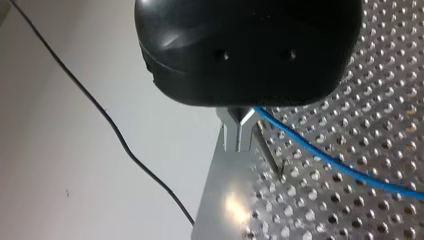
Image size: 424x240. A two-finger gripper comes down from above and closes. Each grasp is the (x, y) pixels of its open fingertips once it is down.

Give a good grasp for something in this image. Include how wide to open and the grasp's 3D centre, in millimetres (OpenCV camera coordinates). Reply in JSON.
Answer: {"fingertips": [[96, 115], [108, 104]], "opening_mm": 27, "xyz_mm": [-190, -33, 510]}

